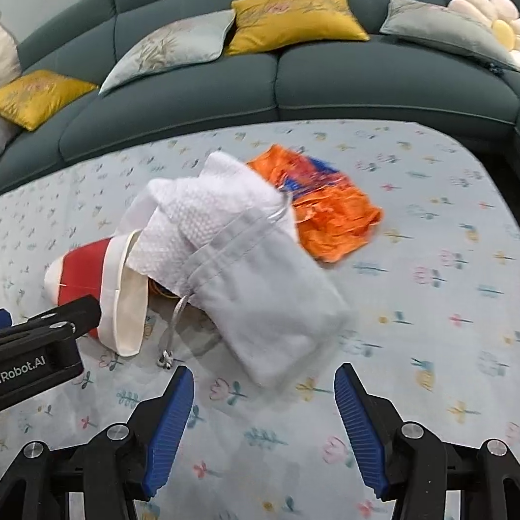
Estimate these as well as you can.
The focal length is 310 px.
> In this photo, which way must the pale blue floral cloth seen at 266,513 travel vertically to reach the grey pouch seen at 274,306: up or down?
up
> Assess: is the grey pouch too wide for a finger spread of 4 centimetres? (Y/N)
Y
